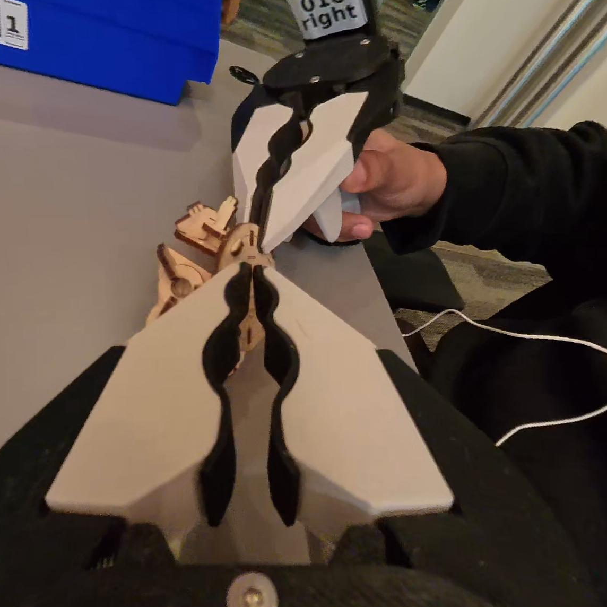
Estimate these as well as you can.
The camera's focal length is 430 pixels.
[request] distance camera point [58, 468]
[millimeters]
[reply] The camera is 65 mm from point [58, 468].
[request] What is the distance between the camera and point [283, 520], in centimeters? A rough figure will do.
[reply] About 18 cm from the camera.
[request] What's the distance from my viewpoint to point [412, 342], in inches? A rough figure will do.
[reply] Somewhere near 16 in.
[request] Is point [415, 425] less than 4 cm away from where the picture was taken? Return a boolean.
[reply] False
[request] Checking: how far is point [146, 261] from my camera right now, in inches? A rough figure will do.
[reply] I'd estimate 9 in.
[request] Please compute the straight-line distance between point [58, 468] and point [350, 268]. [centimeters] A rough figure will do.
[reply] About 27 cm, straight-line.
